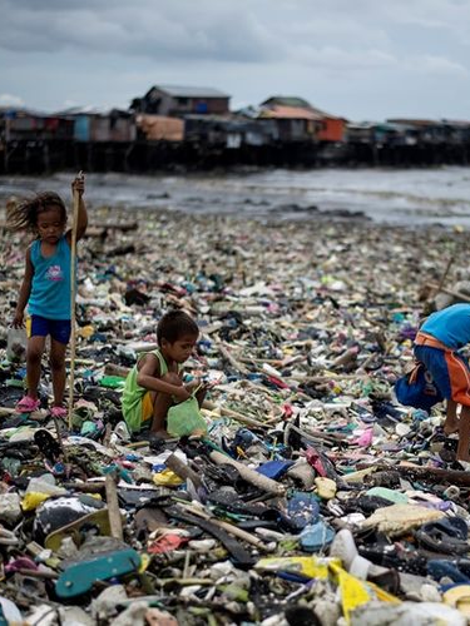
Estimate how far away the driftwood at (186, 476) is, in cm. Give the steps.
Edges: (169, 455), (202, 496)
Actual size across the view ~ 27.9 cm
Size in pixels = sqrt((202 - 169)**2 + (496 - 455)**2) = 53 px
Focal length ~ 740 px
Depth = focal length * actual size / size in pixels = 740 * 27.9 / 53 = 389.5 cm
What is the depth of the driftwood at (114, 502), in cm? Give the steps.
Edges: (108, 474), (118, 539)
Actual size across the view ~ 30.0 cm
Size in pixels = sqrt((118 - 108)**2 + (539 - 474)**2) = 66 px
Depth = focal length * actual size / size in pixels = 740 * 30.0 / 66 = 336.4 cm
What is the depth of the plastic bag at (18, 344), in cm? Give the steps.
Edges: (17, 327), (16, 362)
Actual size across the view ~ 26.7 cm
Size in pixels = sqrt((17 - 16)**2 + (362 - 327)**2) = 35 px
Depth = focal length * actual size / size in pixels = 740 * 26.7 / 35 = 564.5 cm
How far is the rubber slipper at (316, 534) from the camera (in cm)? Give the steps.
Edges: (298, 536), (334, 536)
Actual size across the view ~ 16.2 cm
Size in pixels = 334 - 298 = 36 px
Depth = focal length * actual size / size in pixels = 740 * 16.2 / 36 = 333.0 cm
